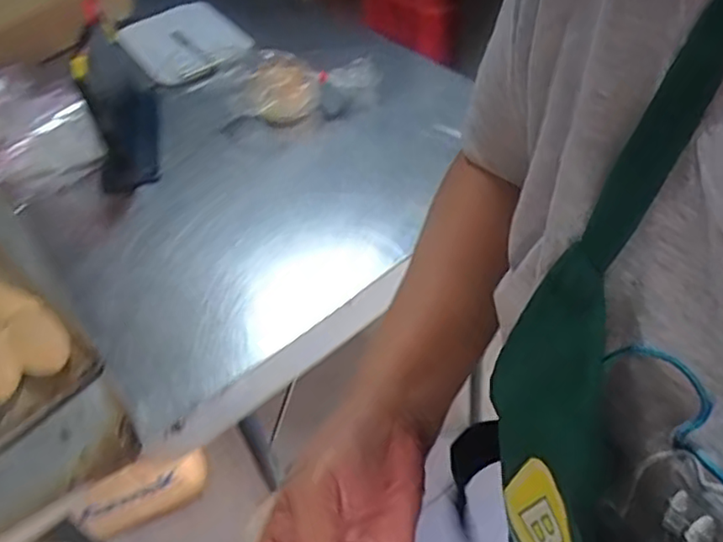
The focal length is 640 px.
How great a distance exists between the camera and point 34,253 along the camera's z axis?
2.339 ft

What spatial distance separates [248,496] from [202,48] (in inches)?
30.14

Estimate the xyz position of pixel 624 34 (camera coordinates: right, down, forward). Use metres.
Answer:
(0.092, -0.083, 0.224)

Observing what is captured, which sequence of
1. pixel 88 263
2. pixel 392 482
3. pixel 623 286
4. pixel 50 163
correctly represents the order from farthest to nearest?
1. pixel 50 163
2. pixel 88 263
3. pixel 392 482
4. pixel 623 286

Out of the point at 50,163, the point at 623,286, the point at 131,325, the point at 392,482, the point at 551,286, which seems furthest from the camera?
the point at 50,163

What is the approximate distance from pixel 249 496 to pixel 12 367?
0.605 metres

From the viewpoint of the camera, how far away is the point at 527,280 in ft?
0.920

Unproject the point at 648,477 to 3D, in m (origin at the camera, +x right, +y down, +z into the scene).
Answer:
(0.098, 0.070, 0.219)

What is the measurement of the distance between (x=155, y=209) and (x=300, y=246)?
7.47 inches

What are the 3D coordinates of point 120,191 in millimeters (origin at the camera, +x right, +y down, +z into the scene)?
(-291, -96, 775)

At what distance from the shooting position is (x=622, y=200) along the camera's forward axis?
217 millimetres

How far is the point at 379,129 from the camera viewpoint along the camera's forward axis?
0.843m

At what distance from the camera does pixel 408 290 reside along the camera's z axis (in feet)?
1.243

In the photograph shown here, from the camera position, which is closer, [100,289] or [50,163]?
[100,289]

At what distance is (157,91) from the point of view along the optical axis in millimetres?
941

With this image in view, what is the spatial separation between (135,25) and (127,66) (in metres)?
0.114

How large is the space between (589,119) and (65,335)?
1.789ft

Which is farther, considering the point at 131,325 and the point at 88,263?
the point at 88,263

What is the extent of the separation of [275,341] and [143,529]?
0.777m

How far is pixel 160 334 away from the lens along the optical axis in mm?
623

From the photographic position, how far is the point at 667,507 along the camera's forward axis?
214mm

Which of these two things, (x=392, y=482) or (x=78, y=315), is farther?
(x=78, y=315)

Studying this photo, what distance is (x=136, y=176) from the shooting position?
31.07 inches
